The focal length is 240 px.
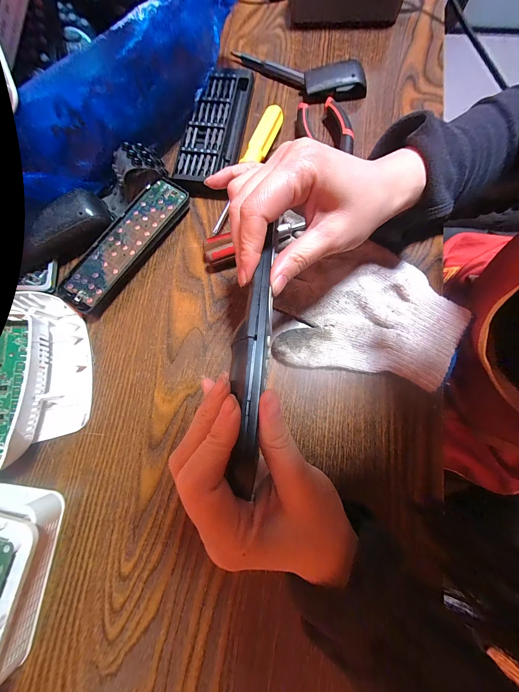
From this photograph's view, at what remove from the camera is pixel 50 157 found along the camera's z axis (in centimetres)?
22.1

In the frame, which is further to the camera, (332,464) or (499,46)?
(499,46)

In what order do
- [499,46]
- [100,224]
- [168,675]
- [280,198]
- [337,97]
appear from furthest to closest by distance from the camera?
[499,46] → [337,97] → [100,224] → [168,675] → [280,198]

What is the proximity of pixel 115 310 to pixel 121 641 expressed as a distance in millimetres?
259

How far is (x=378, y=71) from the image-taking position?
0.278 meters

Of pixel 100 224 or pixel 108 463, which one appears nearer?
pixel 108 463

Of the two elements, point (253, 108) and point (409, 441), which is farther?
point (253, 108)

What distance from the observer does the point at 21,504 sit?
18.9 centimetres

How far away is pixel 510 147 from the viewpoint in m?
0.184

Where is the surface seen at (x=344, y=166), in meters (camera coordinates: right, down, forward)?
(0.047, -0.098, 0.131)

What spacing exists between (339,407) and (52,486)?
0.252m

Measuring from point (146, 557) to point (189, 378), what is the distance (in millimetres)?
141

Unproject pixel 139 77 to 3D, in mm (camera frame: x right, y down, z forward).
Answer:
(-106, -236, 210)

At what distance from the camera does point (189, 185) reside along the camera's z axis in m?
0.247

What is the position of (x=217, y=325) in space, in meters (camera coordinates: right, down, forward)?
(-0.040, -0.019, 0.228)

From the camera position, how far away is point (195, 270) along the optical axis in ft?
0.786

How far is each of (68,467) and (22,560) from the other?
2.32 inches

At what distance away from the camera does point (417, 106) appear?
269mm

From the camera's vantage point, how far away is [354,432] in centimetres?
20.4

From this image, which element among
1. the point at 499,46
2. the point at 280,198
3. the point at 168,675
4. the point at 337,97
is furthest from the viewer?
the point at 499,46

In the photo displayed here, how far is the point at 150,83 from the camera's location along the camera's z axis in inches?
8.60

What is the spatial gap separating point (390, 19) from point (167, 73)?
28.1cm

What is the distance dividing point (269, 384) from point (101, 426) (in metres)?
0.152
